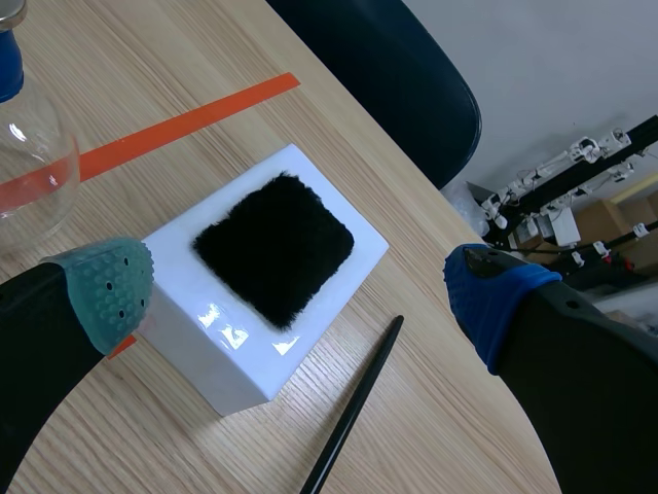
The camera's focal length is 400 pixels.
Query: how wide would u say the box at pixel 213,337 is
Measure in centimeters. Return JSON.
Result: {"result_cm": 10.8}
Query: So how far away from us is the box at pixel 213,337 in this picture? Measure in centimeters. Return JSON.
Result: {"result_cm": 21.5}
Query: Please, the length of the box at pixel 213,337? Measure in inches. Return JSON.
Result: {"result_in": 6.5}
